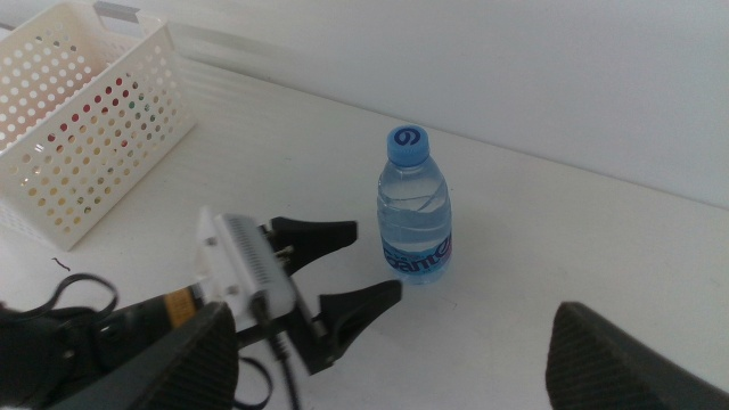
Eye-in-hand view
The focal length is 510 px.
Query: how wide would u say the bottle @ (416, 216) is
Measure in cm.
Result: Maybe 5.9 centimeters.
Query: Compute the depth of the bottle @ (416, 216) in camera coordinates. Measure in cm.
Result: The camera is 40.5 centimeters from the bottle @ (416, 216).
